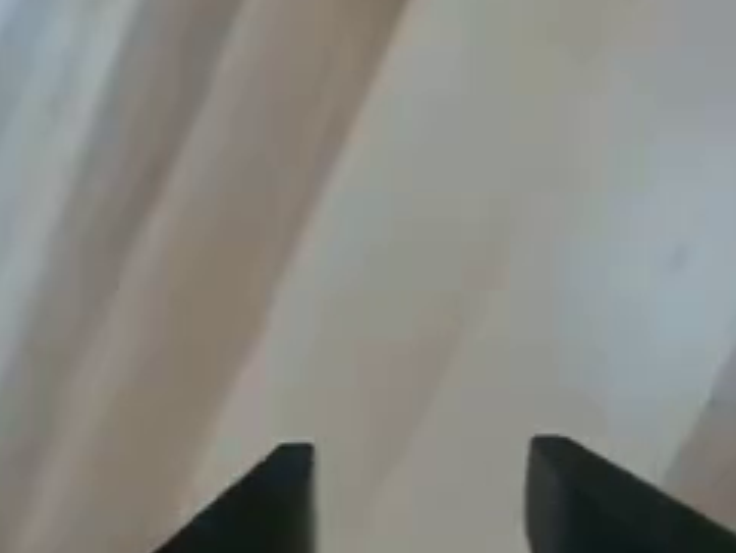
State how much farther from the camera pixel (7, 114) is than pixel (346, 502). 80 millimeters
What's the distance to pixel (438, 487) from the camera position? 181 millimeters
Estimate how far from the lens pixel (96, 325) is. 237 millimeters
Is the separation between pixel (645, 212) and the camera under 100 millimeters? no
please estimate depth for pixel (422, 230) 191 millimeters
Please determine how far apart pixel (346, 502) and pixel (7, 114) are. 153 millimeters
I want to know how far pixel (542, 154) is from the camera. 180 millimeters
